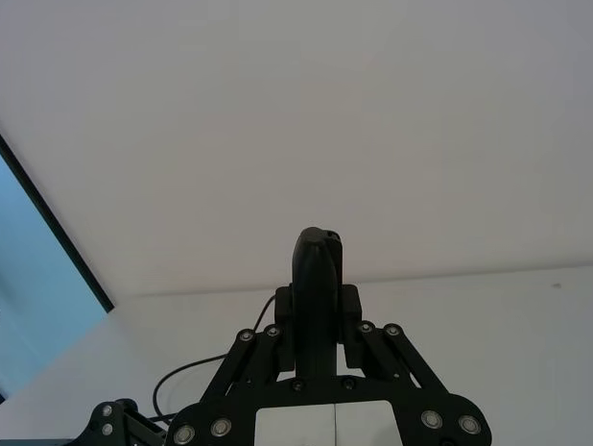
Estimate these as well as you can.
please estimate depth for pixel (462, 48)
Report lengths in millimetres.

422

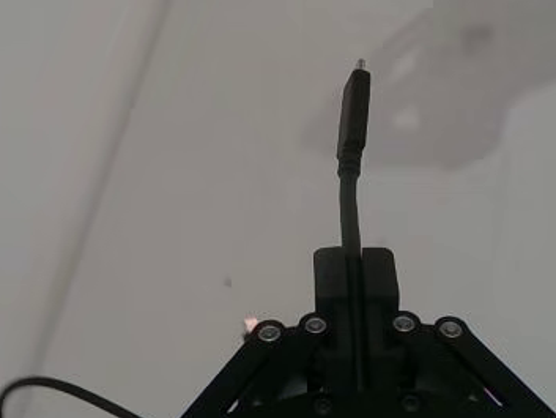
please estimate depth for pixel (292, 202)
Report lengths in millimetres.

367

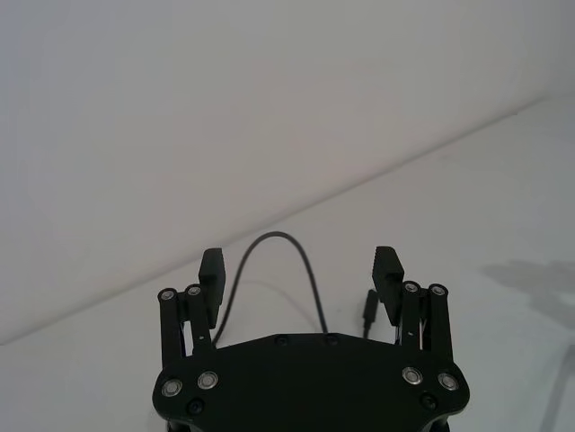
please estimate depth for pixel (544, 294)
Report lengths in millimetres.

350

